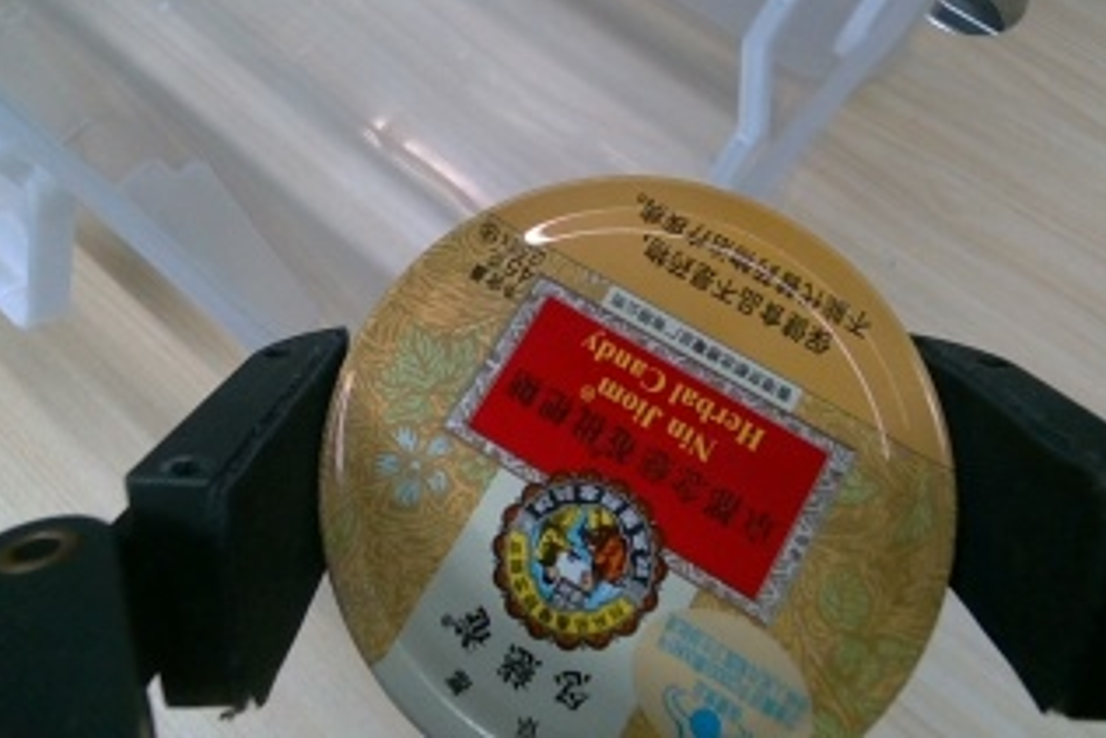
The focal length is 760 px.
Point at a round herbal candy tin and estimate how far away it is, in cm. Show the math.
Position in the image: (635, 480)
Opposite edges: (326, 460), (946, 454)
Size in the image = sqrt((946 - 326)^2 + (460 - 454)^2) = 620 px
Real size: about 6.6 cm
Depth = focal length * real size / size in the image = 760 * 6.6 / 620 = 8.1 cm
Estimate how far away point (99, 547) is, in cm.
6.2
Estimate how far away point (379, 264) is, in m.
0.26
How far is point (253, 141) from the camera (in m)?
0.28
